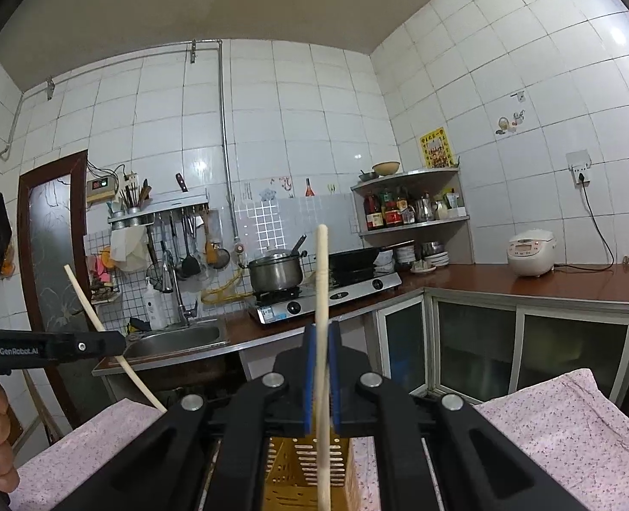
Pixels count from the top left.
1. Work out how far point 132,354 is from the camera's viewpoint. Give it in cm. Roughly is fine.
83 centimeters
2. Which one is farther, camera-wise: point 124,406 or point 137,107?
point 137,107
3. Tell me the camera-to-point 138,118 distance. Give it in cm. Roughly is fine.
119 centimeters
